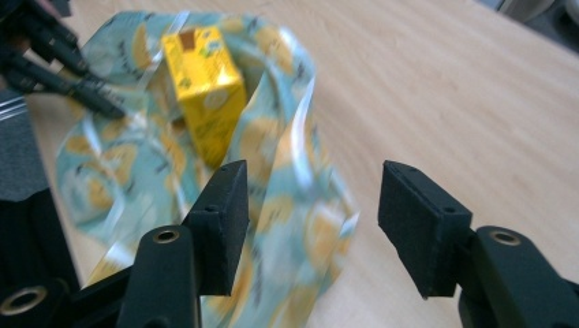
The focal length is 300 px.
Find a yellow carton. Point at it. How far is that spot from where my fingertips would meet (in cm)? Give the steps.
Where the fingertips would meet: pixel (312, 181), depth ≈ 11.2 cm
Yellow carton: pixel (208, 79), depth ≈ 18.1 cm
Ahead = object depth − fingertip depth = 18.1 − 11.2 = 6.9 cm
Right of the fingertips ≈ -5.8 cm
Down from the fingertips ≈ -5.8 cm
Distance = √(ahead² + right² + down²) = √(6.9² + (-5.8)² + (-5.8)²) = 10.7 cm
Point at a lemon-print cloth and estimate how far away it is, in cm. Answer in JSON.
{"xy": [133, 174], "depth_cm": 23.1}
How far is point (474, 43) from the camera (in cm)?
39.4
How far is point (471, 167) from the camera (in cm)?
28.4
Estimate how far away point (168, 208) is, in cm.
21.9
